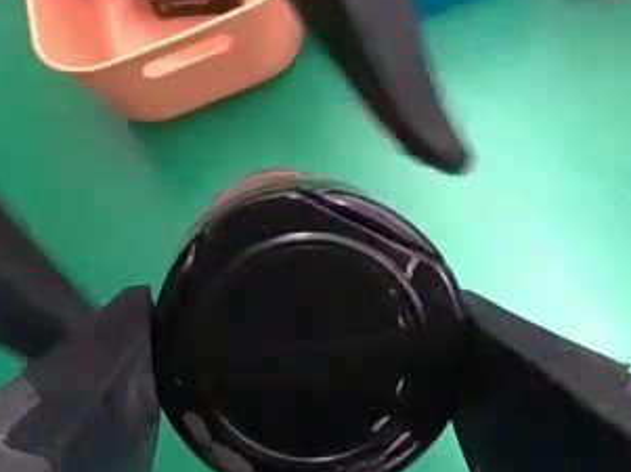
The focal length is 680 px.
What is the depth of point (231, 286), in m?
0.095
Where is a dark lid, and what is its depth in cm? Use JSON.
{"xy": [309, 324], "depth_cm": 9.5}
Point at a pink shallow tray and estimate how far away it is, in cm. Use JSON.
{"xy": [156, 63], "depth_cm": 34.4}
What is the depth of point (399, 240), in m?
0.095
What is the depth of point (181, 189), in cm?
38.9
